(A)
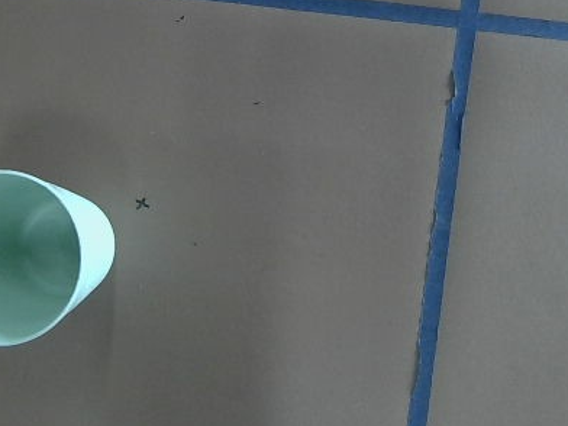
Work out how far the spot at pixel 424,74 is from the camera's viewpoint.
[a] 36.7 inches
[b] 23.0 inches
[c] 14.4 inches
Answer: c
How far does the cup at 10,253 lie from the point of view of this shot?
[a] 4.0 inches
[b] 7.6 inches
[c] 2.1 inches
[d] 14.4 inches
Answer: d
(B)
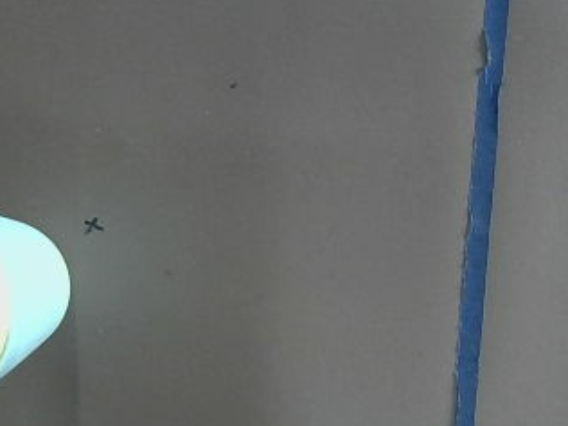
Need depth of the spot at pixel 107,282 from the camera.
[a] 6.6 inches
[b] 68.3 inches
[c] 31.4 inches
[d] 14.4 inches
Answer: d
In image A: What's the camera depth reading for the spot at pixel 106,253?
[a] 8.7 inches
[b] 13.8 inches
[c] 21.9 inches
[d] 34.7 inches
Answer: b
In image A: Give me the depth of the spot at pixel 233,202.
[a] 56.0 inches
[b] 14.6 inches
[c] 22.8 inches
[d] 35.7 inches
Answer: b
